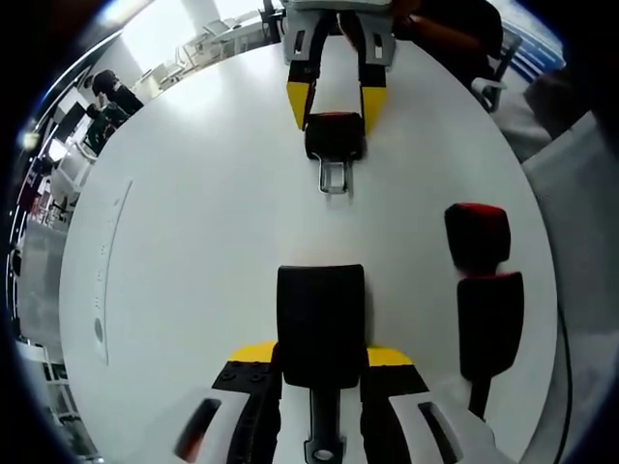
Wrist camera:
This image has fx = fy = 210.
Looking at this photo, what's the depth of the spot at (205,333)?
Answer:
The depth of the spot at (205,333) is 0.138 metres.
How much distance separates the camera from the spot at (165,138)?
Answer:
The spot at (165,138) lies at roughly 0.234 metres from the camera.
Is the spot at (144,242) less than 0.4 metres from the camera?
Answer:
Yep
Could you check which is nearer to the camera, the spot at (406,93) or the spot at (405,271)?
Answer:
For the spot at (406,93) versus the spot at (405,271), closer to the camera is the spot at (405,271).
Does the spot at (244,225) fall at a range of less than 0.2 metres from the camera?
Answer:
Yep
Can you tell if the spot at (416,186) is more than 0.08 metres away from the camera?
Answer:
Yep
